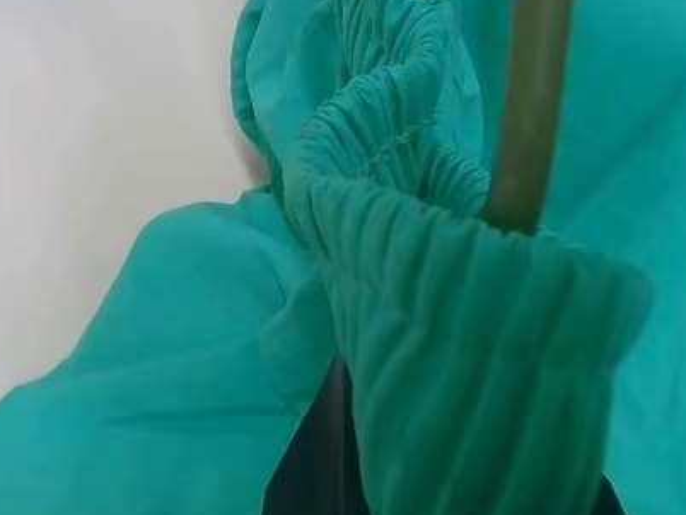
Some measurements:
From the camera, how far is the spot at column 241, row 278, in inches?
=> 5.7
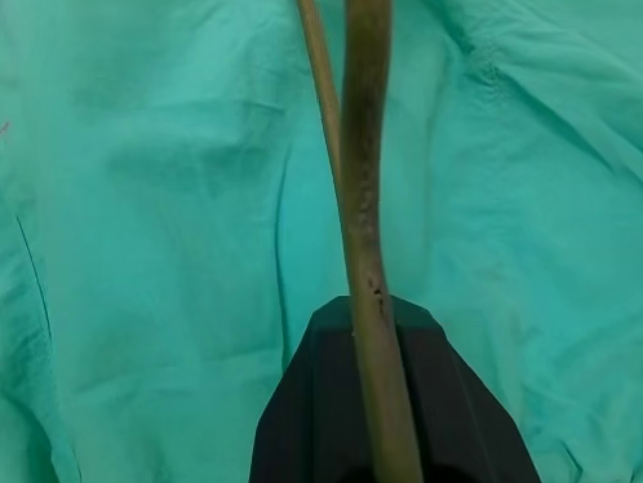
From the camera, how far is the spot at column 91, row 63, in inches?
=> 5.2
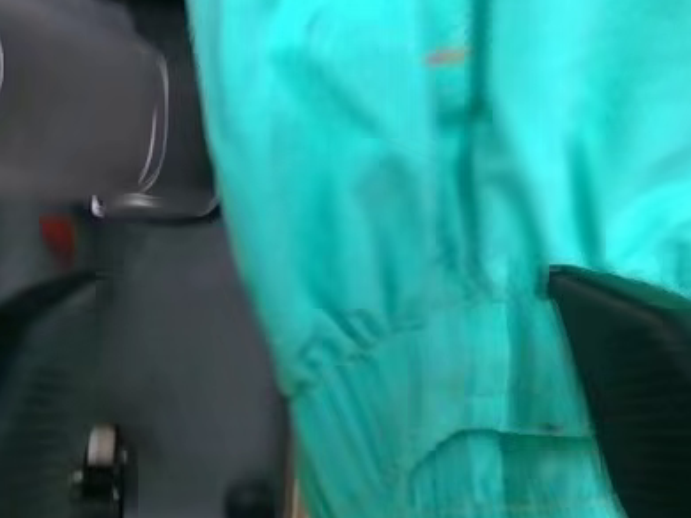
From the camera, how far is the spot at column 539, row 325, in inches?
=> 4.3
